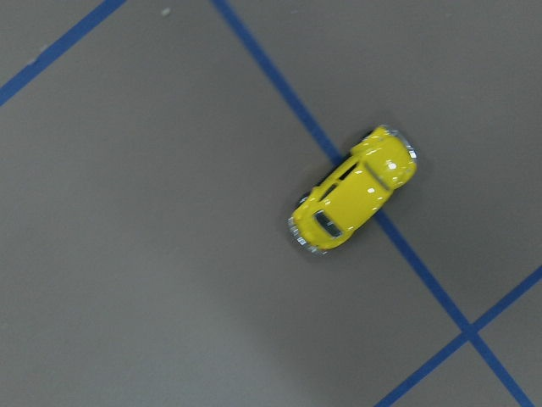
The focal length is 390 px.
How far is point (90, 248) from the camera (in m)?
0.315
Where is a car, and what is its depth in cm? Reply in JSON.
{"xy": [378, 165], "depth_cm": 30.3}
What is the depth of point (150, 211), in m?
0.316
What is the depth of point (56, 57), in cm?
29.3
